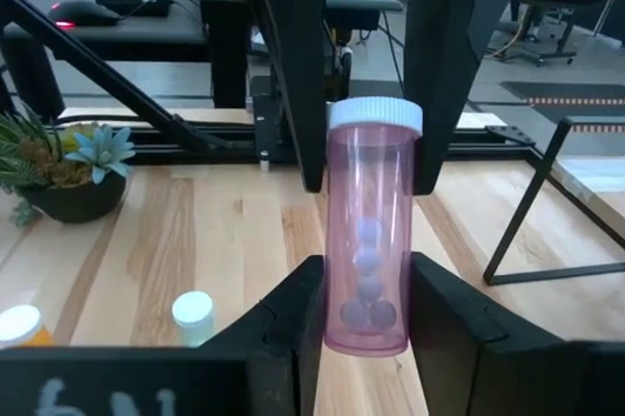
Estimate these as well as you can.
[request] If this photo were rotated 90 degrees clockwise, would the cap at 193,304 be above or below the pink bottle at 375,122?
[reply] Above
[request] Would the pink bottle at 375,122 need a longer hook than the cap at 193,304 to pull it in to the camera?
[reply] No
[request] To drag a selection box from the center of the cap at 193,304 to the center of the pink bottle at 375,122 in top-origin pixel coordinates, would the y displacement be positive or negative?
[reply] Negative
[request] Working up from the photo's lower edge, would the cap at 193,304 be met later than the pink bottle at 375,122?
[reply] No
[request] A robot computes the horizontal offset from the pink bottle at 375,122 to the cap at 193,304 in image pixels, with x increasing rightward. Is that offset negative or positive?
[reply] Negative
